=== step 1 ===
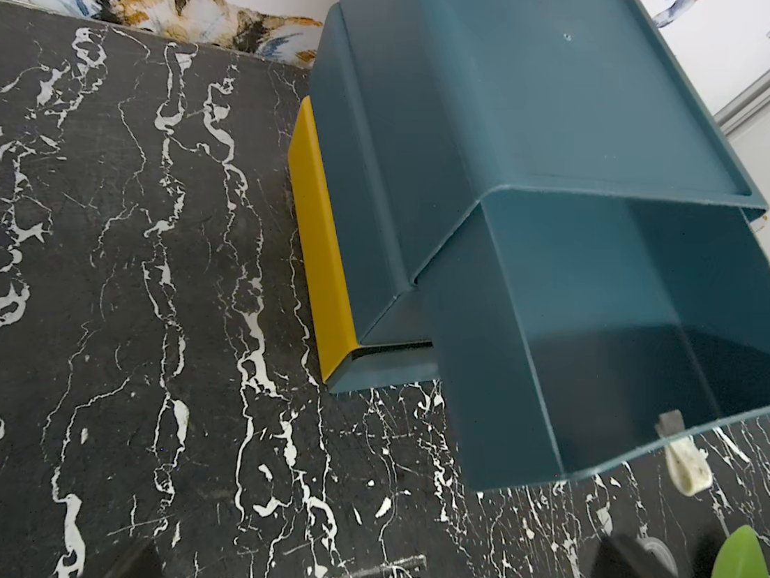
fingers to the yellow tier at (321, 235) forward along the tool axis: 25.3 centimetres.
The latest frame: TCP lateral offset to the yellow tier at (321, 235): Left 4.2 centimetres.
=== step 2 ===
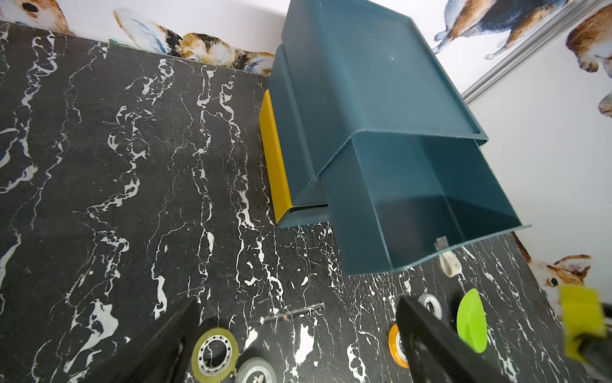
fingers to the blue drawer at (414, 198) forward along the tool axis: 16.1 centimetres.
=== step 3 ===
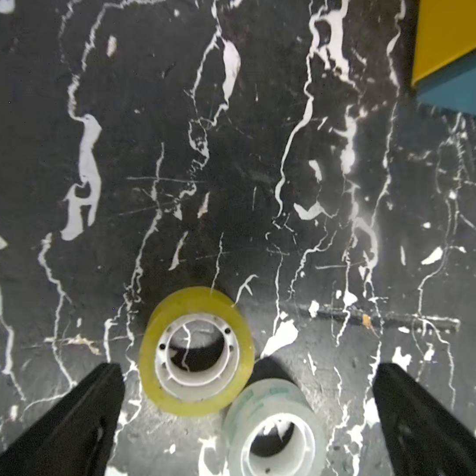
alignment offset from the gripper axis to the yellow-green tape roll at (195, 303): Left 2.4 centimetres / up 0.0 centimetres.
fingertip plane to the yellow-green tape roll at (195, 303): 3.3 centimetres.
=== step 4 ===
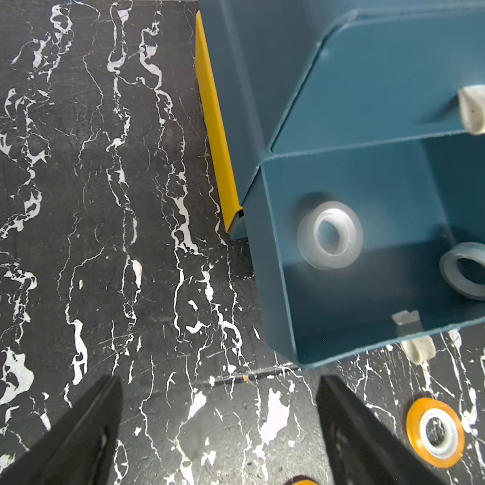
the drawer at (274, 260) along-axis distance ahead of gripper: 7.1 centimetres.
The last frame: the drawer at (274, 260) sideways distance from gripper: Right 3.0 centimetres.
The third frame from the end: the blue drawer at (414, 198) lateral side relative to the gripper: Right.
